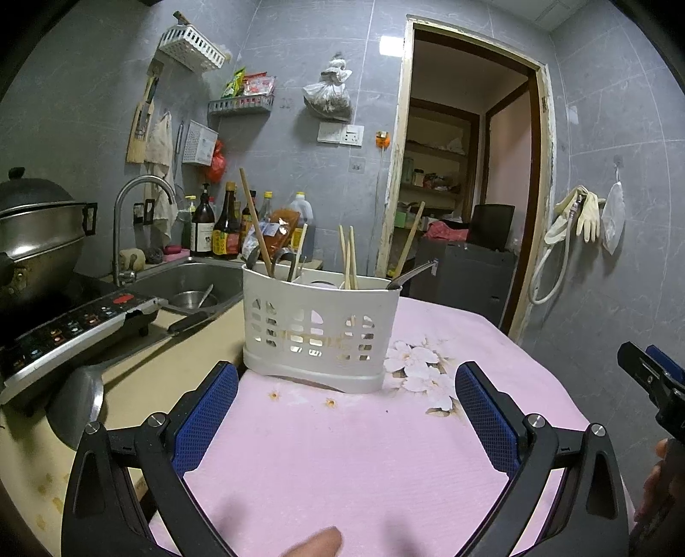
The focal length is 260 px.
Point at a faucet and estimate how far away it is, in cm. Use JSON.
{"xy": [120, 277], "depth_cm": 44.3}
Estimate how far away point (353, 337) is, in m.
0.279
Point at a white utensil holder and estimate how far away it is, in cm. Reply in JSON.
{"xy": [322, 335], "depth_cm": 28.0}
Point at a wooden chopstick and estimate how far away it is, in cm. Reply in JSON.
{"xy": [260, 238], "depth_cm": 28.2}
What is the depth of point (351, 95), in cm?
83.0
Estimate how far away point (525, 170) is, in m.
1.209
